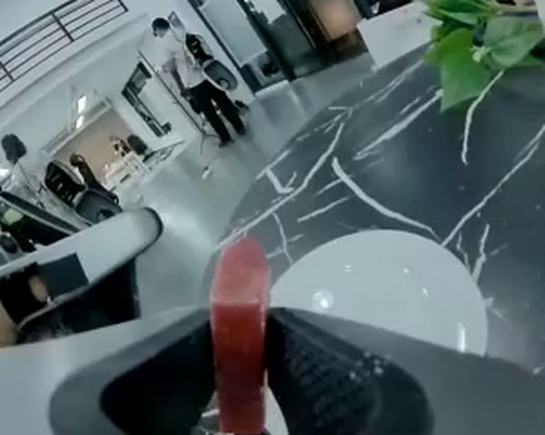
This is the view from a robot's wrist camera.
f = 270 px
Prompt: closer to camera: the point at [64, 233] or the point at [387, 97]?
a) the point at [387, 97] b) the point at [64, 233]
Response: a

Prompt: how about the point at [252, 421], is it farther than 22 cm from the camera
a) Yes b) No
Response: b

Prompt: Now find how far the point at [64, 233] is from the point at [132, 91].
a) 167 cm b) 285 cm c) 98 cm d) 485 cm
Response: d

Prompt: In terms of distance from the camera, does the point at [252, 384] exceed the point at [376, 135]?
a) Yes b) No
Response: b

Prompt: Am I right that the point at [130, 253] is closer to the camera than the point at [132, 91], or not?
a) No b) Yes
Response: b

